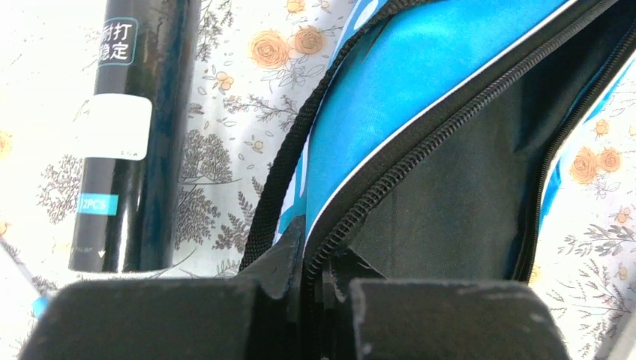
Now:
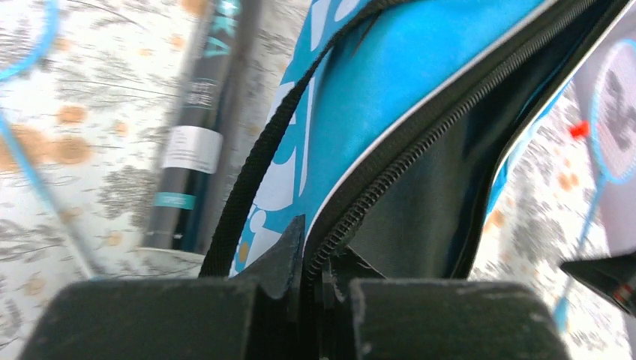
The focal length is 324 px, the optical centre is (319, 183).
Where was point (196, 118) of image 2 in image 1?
[111, 81]
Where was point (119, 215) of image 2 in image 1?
[63, 218]
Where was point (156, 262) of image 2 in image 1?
hidden
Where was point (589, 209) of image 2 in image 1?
out of view
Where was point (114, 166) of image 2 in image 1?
[48, 158]
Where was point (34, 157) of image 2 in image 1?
out of view
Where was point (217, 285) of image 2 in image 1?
on the gripper
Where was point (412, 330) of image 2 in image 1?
on the gripper
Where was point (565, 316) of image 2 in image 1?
out of view
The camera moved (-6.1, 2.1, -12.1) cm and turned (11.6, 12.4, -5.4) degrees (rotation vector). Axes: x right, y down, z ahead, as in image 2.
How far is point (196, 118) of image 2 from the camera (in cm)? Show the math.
Same point in image 1: (111, 81)
Lens distortion: small
Corrected for the turn = (111, 81) rotated by (-11.6, -12.4, 5.4) degrees = (19, 113)
Disparity in x = 19 − 196 = -177 px
Pixels from centre = 19 − 319 = -300 px
Depth = (focal length × move right − pixels from centre × move ahead) / disparity = (324 × (-6.1) − (-300) × (-12.1)) / (-177) = (-1976.4 − 3630) / (-177) = -5606.4 / (-177) = 31.7 cm
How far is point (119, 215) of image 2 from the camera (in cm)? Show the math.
Same point in image 1: (63, 218)
Lens distortion: small
Corrected for the turn = (63, 218) rotated by (-11.6, -12.4, 5.4) degrees = (-99, 269)
Disparity in x = -99 − 119 = -218 px
Pixels from centre = -99 − 319 = -418 px
Depth = (focal length × move right − pixels from centre × move ahead) / disparity = (324 × (-6.1) − (-418) × (-12.1)) / (-218) = (-1976.4 − 5057.8) / (-218) = -7034.2 / (-218) = 32.3 cm
